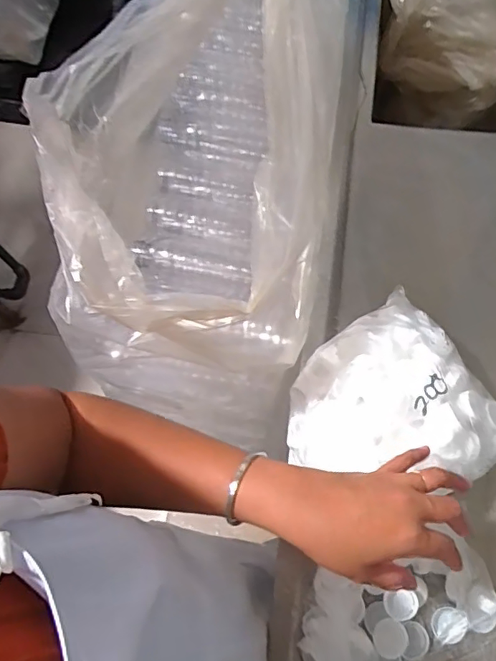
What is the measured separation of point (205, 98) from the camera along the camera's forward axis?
2.380 feet

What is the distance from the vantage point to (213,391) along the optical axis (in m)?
0.560

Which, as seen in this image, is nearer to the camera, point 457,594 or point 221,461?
point 221,461

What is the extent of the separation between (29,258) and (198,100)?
1520 mm

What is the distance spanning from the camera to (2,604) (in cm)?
22.4

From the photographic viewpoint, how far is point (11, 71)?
2.101 metres

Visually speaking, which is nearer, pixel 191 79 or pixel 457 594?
pixel 457 594

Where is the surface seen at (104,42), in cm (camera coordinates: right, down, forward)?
(-12.8, -27.0, 55.0)

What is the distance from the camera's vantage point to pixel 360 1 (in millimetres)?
901

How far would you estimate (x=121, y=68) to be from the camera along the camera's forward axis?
0.551 metres

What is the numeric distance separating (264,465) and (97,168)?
310 millimetres

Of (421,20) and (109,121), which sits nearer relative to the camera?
(109,121)

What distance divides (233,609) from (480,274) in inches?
34.57

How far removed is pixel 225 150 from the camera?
0.763 m

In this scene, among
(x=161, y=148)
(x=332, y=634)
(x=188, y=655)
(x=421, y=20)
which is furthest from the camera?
(x=421, y=20)

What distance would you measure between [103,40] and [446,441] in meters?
0.499

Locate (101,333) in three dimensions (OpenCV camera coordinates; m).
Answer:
(-0.116, 0.006, 0.461)

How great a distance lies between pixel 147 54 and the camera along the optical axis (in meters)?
0.556

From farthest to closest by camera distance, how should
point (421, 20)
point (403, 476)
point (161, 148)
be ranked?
1. point (421, 20)
2. point (161, 148)
3. point (403, 476)

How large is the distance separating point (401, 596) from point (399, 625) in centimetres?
2.5

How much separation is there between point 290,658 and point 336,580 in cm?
7.9

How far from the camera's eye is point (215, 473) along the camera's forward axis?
374 millimetres

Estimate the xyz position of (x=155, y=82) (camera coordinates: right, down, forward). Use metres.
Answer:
(-0.081, -0.238, 0.550)
